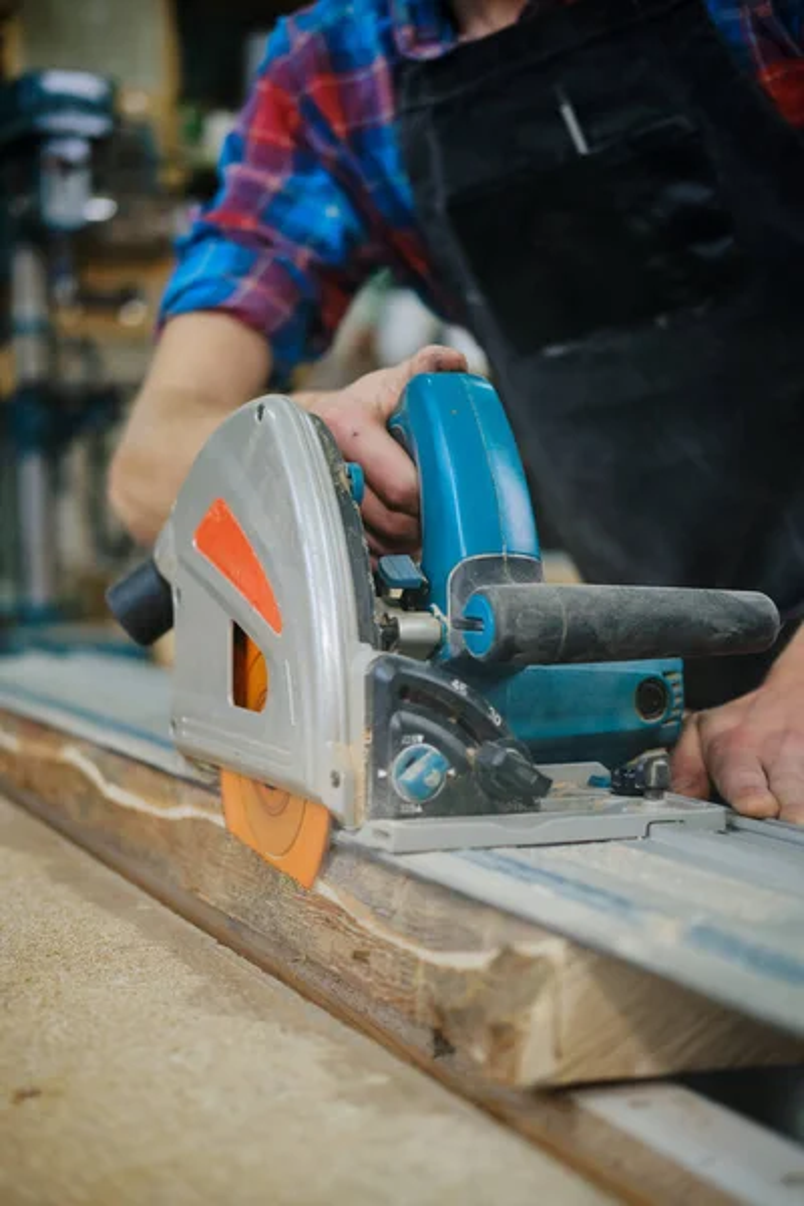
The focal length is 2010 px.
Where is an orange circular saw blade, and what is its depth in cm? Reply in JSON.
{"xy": [266, 805], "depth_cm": 97.3}
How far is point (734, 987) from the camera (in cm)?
75.0
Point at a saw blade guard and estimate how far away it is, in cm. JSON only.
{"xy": [274, 601], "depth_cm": 93.8}
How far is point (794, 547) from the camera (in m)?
1.283
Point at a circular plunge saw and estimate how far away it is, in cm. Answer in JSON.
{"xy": [411, 646], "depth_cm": 91.7}
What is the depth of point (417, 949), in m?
0.851
